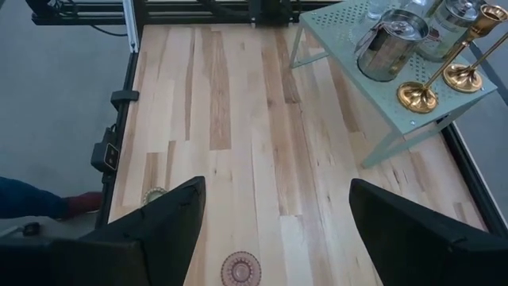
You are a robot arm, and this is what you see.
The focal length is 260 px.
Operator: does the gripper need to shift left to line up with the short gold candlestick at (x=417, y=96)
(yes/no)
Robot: no
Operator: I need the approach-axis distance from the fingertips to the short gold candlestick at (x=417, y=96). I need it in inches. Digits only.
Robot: 13.2
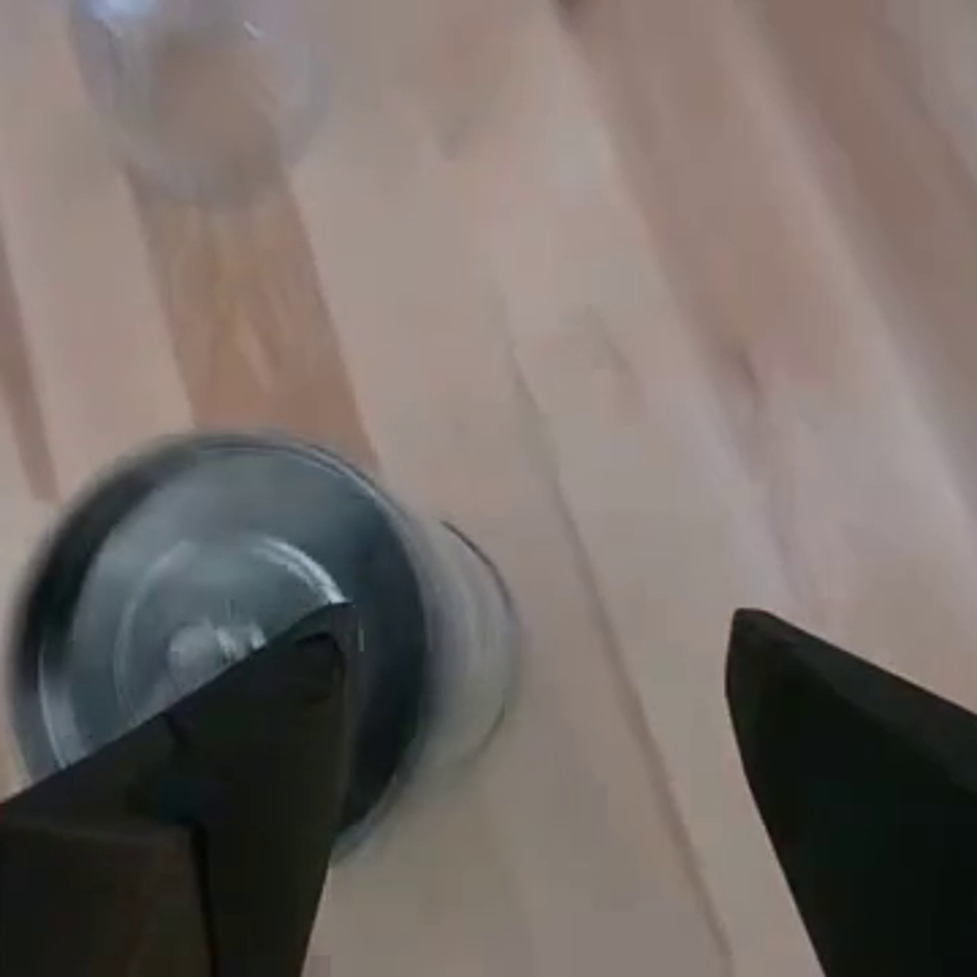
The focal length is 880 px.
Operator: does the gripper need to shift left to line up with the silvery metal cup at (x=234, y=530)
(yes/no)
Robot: yes
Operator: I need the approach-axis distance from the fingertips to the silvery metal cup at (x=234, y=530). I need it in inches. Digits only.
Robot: 1.4
